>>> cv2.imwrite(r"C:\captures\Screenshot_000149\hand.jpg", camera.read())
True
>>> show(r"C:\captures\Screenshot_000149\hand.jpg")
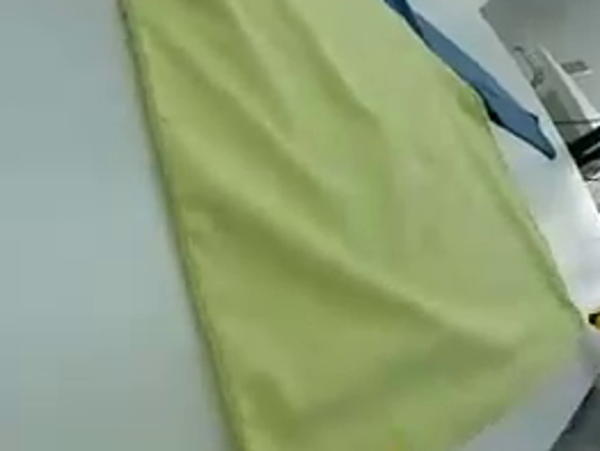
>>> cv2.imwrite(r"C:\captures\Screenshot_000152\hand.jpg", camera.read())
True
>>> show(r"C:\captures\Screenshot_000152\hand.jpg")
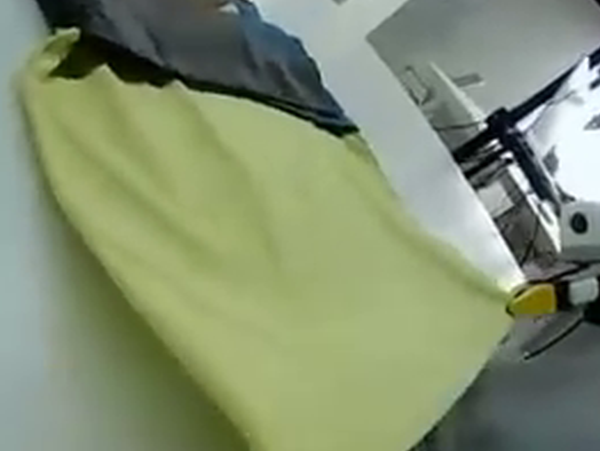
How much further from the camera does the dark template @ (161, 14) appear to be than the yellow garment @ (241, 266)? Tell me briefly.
Something like 4.1 in.
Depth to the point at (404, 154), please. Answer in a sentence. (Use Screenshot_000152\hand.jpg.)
It's roughly 24.9 in from the lens.
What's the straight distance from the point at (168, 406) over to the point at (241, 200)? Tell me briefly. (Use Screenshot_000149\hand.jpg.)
roughly 3.1 in
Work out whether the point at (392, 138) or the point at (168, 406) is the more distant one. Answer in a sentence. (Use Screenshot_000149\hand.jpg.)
I think the point at (392, 138).
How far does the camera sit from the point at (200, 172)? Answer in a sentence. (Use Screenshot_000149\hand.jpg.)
I'd estimate 6.6 in.
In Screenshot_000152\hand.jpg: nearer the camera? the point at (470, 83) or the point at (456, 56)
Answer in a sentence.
The point at (470, 83) sits closer.
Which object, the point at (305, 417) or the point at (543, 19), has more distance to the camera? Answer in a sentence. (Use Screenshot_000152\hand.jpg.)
My answer is the point at (543, 19).
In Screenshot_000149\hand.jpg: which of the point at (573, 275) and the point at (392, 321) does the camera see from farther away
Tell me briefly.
Looks like the point at (573, 275).
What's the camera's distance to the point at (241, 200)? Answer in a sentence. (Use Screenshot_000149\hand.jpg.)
That's 6.8 in.
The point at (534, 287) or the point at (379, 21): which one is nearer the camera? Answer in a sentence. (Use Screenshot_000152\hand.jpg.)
The point at (534, 287) is the nearer one.
